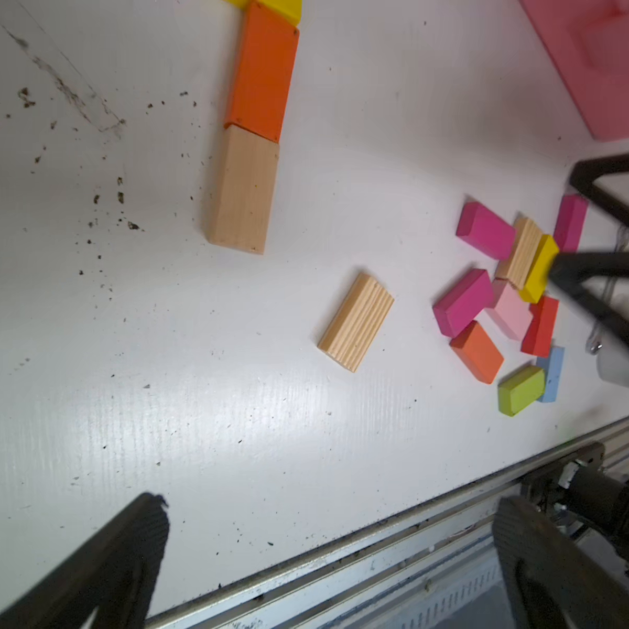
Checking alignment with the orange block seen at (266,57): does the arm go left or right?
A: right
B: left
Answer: B
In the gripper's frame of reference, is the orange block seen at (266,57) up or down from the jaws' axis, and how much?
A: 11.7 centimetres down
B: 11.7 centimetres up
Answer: B
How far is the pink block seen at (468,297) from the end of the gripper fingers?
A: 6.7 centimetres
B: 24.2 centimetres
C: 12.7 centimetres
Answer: B
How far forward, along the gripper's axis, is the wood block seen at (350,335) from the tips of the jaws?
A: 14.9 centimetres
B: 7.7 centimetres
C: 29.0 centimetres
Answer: A
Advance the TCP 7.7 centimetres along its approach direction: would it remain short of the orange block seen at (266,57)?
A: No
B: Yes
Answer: B
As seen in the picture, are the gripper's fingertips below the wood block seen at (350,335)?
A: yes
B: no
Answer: A
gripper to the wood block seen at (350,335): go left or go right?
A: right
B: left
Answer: A
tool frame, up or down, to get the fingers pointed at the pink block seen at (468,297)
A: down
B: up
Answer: A
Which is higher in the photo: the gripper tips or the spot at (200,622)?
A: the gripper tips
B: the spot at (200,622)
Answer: A
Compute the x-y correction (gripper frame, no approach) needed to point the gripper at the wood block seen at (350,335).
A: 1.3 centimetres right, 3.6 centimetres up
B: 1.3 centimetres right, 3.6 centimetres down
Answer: B
